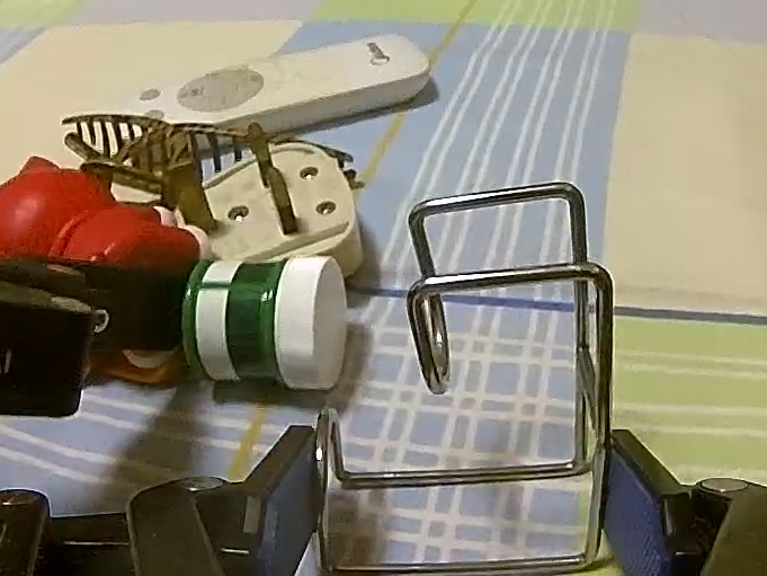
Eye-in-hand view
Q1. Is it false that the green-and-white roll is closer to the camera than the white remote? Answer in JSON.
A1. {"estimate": "no"}

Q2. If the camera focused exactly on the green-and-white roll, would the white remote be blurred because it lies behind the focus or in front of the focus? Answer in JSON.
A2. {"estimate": "behind the focus"}

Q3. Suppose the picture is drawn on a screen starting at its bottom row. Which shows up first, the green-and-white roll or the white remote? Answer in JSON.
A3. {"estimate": "the green-and-white roll"}

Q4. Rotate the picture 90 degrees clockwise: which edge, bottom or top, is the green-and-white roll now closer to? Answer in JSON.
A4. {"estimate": "top"}

